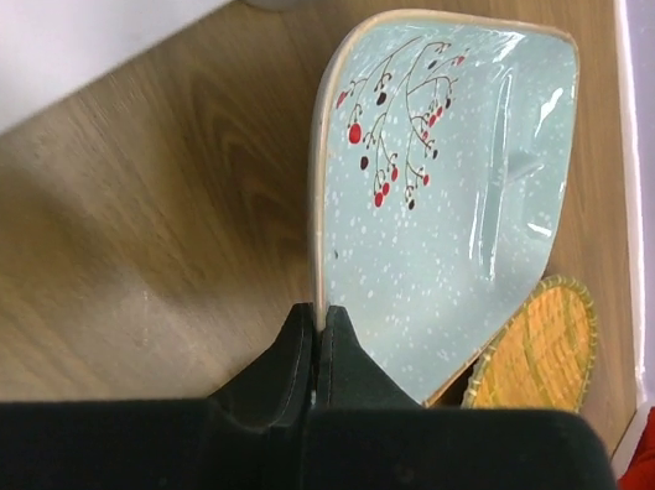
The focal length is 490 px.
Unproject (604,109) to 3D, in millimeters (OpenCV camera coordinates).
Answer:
(215, -105, 367)

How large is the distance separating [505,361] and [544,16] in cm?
22.4

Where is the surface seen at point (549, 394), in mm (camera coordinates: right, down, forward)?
(175, 118, 372)

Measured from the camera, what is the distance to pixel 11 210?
0.15 m

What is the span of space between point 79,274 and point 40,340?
25 mm

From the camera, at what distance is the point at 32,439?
0.108 feet

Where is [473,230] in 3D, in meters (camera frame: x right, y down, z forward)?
(0.071, -0.007, 0.233)

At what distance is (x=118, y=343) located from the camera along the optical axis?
0.18m

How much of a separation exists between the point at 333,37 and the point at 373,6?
2.7 cm

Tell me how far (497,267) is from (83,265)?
0.615 feet

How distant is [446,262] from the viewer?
8.66 inches

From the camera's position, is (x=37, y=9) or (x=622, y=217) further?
(x=622, y=217)

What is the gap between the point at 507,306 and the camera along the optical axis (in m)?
0.24

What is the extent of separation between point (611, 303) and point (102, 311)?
44.8 centimetres

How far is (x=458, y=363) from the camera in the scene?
0.20m

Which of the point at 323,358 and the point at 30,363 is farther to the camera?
the point at 30,363

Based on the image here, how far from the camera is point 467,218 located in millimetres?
227

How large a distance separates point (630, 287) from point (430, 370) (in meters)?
0.38

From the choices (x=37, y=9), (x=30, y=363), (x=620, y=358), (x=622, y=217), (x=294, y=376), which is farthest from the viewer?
(x=620, y=358)

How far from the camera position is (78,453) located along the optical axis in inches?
1.26

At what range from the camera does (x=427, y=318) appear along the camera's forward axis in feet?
0.69

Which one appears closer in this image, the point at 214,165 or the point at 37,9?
the point at 37,9

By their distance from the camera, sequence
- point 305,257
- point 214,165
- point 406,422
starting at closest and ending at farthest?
point 406,422, point 214,165, point 305,257
